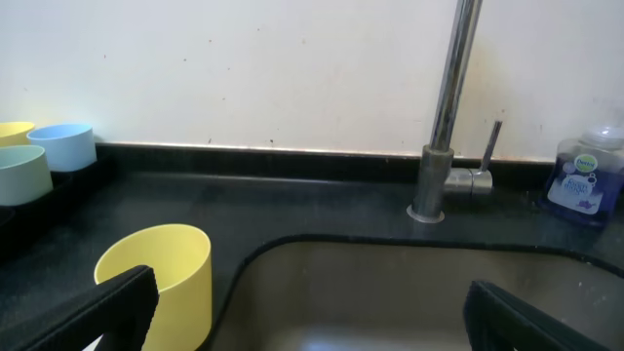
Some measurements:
Would the left-right distance between the faucet at (443, 179) and the yellow plastic cup at (170, 247) start shrinking if the faucet at (443, 179) rolled toward the left of the picture?
A: yes
B: no
A
Cutting a strip off one side of this photo to lose the yellow plastic cup at (170, 247) but keep the faucet at (443, 179), which side should I cut, left or right?
A: right
B: left
B
